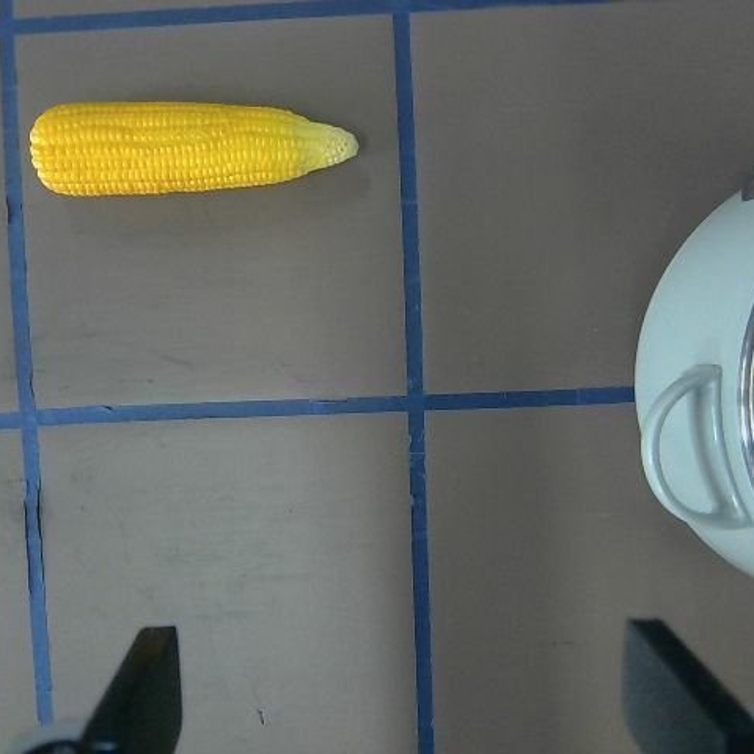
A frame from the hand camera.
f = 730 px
Input: What is the up/down distance the TCP must travel in the tool frame to align with the corn?
a. 0.158 m up
b. 0.158 m down
Output: a
Input: What is the up/down distance the TCP must travel in the tool frame to align with the pot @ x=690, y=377?
a. 0.040 m down
b. 0.040 m up
Output: b
Input: How far is the pot displaced sideways from the gripper fingers?
a. 0.146 m to the right
b. 0.146 m to the left
Output: a
Input: Where is the corn left-right relative to the gripper fingers, and how far?
a. 0.096 m to the right
b. 0.096 m to the left
Output: b
